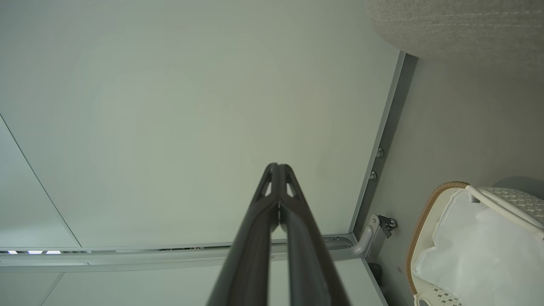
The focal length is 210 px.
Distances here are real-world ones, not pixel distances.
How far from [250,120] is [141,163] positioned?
38.8cm

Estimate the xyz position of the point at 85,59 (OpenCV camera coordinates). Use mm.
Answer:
(-479, -239, 514)

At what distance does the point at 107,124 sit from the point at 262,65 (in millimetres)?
486

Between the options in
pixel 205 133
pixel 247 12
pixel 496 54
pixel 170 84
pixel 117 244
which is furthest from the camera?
pixel 117 244

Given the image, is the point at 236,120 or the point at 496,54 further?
the point at 236,120

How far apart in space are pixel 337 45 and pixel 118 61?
57.8 centimetres

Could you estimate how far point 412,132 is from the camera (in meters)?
0.647

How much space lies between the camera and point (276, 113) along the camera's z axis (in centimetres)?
64.0

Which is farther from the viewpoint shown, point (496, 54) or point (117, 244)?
point (117, 244)

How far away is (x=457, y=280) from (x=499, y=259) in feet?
0.330

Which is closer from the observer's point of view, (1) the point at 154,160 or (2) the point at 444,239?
(2) the point at 444,239

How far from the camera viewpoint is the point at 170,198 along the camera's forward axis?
0.755m

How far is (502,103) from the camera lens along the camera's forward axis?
0.392 m

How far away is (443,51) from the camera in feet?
0.701

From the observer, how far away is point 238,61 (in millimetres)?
562

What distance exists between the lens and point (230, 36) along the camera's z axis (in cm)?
53.2

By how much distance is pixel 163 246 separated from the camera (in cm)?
88.5

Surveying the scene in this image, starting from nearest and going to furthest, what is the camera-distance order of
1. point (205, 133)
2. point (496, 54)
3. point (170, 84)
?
1. point (496, 54)
2. point (170, 84)
3. point (205, 133)

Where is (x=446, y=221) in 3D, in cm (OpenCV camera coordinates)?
(35.3, 14.1, 41.0)

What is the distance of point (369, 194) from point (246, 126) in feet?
2.009

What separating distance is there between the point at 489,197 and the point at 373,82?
0.421 meters

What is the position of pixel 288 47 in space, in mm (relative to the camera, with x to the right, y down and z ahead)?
(45, -280, 555)

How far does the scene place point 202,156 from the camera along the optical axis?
0.683 meters
